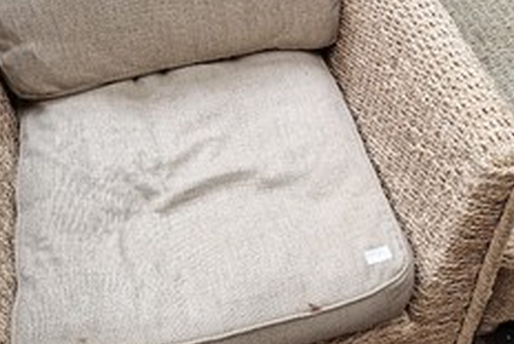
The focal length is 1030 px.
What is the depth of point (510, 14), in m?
1.808
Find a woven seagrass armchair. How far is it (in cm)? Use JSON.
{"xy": [162, 132], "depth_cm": 151.6}
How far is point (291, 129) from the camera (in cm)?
152.6
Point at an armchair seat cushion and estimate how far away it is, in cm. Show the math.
Position in the image: (198, 225)
Edges: (21, 274), (375, 176)
Size in pixels = √((375 − 21)² + (274 − 176)²) = 367 px
Real size ≈ 49.6 cm
Depth = focal length × real size / size in pixels = 1030 × 49.6 / 367 = 139.2 cm
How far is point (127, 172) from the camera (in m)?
1.457
